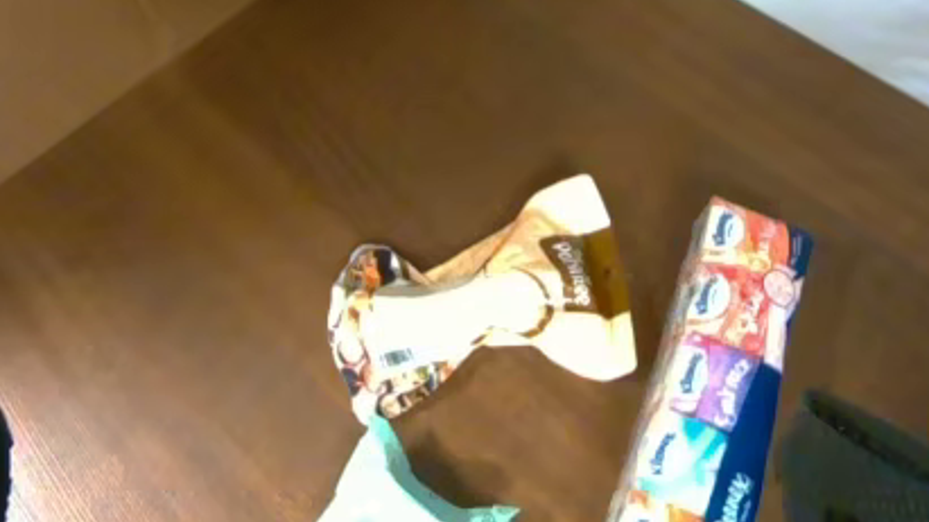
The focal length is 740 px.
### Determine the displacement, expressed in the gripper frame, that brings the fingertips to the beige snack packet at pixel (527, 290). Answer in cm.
Move 7.4 cm to the right, 22.8 cm down and 35.9 cm forward.

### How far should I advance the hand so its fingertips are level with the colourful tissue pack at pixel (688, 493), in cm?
The colourful tissue pack at pixel (688, 493): 23.5 cm.

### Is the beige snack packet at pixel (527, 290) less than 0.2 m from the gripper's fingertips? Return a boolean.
false

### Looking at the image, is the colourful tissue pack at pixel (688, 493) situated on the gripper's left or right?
The colourful tissue pack at pixel (688, 493)? right.

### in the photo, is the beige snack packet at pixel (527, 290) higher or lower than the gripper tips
In the photo, the beige snack packet at pixel (527, 290) appears higher than the gripper tips.

